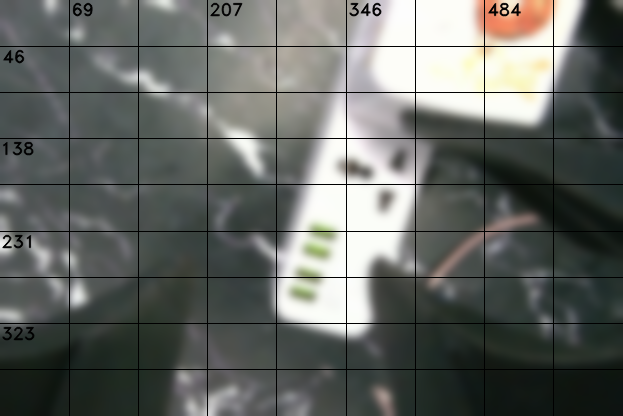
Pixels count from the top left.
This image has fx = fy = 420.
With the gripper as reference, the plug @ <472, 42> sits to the right.
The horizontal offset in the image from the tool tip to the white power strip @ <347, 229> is 3.1 centimeters to the right.
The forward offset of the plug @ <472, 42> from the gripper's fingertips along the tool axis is 3.4 centimeters.
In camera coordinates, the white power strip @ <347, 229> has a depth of 19.0 centimeters.
